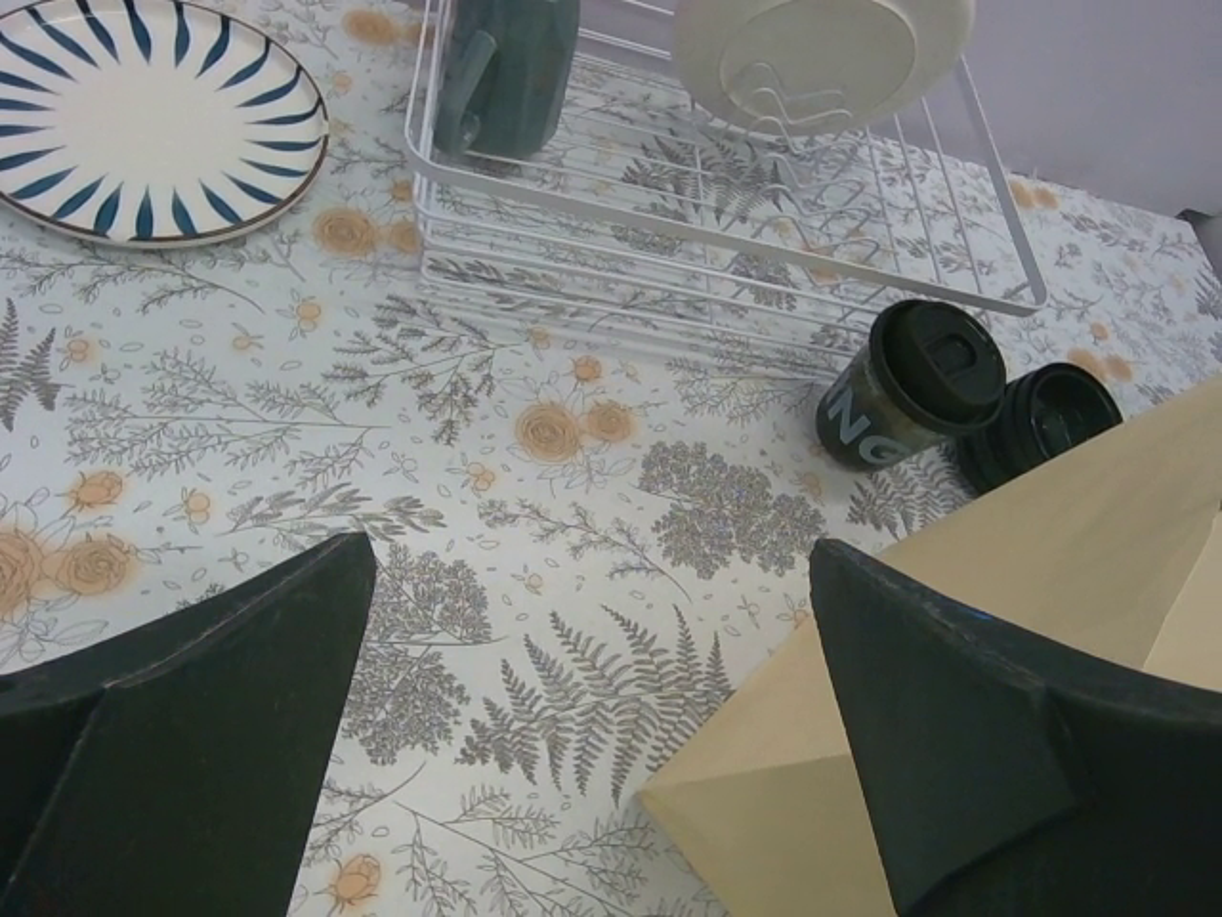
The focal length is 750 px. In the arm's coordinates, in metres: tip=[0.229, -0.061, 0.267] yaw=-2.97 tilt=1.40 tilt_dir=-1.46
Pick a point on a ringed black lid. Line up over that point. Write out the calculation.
Ringed black lid: pixel (936, 354)
Spot straight below the gripper: (423, 744)
Offset right in the image ≈ 0.254 m
Offset up in the image ≈ 0.211 m
Image right, in the arm's axes = (cos(yaw), sin(yaw)) = (cos(-2.97), sin(-2.97)) = (-0.985, -0.171)
Image up, in the arm's axes = (-sin(yaw), cos(yaw)) = (0.171, -0.985)
Move = offset right × image right + offset up × image up = 0.254 × (-0.985, -0.171) + 0.211 × (0.171, -0.985) = (-0.214, -0.251) m
New position = tip + move = (0.229, -0.061) + (-0.214, -0.251) = (0.015, -0.312) m
Length of the move = √((-0.214)² + (-0.251)²) = 0.330 m
Lined up before moving (within 0.02 m)? 0.330 ≥ 0.02, so no
